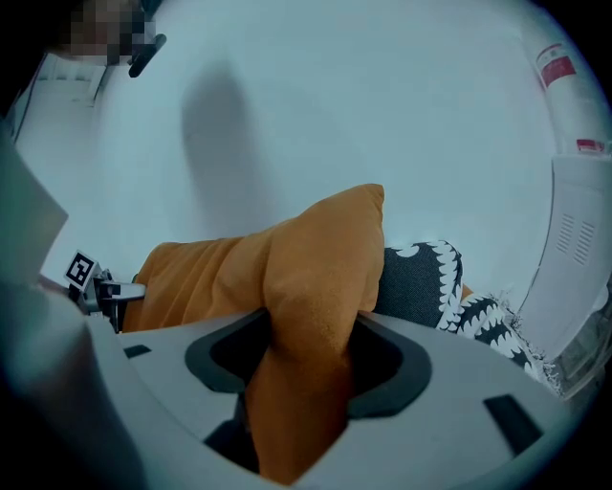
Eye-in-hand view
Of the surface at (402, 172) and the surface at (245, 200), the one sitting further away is the surface at (245, 200).
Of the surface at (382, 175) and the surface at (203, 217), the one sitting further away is the surface at (203, 217).
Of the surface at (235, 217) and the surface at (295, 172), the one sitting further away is the surface at (235, 217).
